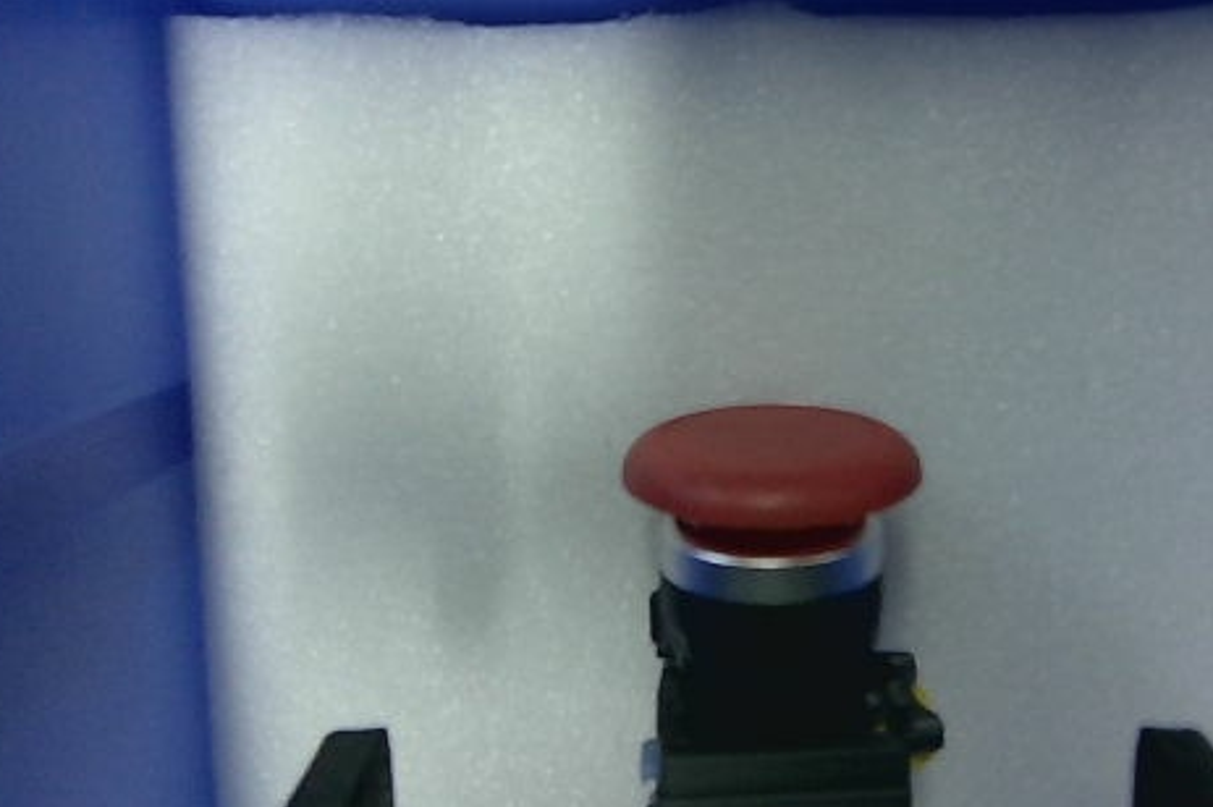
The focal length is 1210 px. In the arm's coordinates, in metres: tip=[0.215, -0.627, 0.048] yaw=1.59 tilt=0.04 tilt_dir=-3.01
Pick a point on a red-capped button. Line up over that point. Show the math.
Red-capped button: pixel (776, 653)
Where the gripper would land: (774, 752)
Gap right in the image ≈ 0.000 m
Gap up in the image ≈ 0.016 m
Image right, in the arm's axes = (cos(yaw), sin(yaw)) = (cos(1.59), sin(1.59)) = (-0.019, 1.000)
Image up, in the arm's axes = (-sin(yaw), cos(yaw)) = (-1.000, -0.019)
Move = gap right · image right + gap up · image up = 0.000 · (-0.019, 1.000) + 0.016 · (-1.000, -0.019) = (-0.016, 0.000) m
Target = tip + move = (0.215, -0.627) + (-0.016, 0.000) = (0.199, -0.627) m
Length of the move = √((-0.016)² + 0.000²) = 0.016 m
Lined up already (within 0.02 m)? 0.016 < 0.02, so yes
